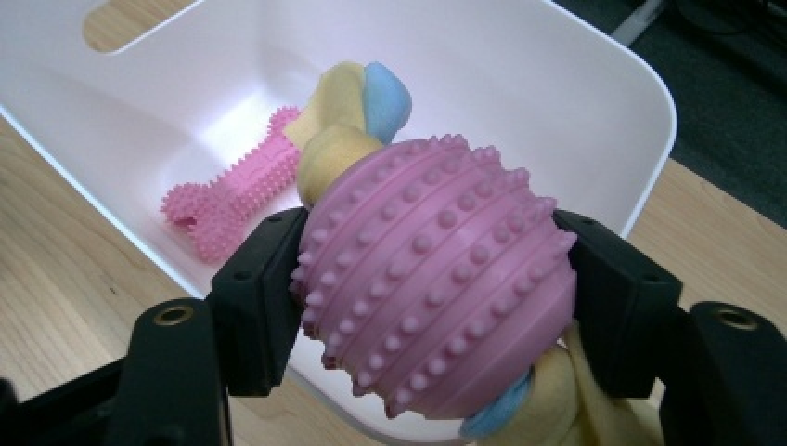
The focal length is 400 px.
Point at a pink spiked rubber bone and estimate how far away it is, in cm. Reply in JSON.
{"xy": [212, 209], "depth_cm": 24.7}
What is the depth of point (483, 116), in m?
0.24
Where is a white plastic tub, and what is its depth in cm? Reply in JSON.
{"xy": [140, 118], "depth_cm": 25.1}
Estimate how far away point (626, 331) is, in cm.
6.9
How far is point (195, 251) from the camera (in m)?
0.24
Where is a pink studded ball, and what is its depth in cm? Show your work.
Pixel: (435, 277)
Edges: (337, 180), (526, 369)
Apparent size = sqrt((526 - 337)**2 + (369 - 180)**2) = 267 px
True size ~ 4.7 cm
Distance = focal length * true size / apparent size = 400 * 4.7 / 267 = 7.0 cm
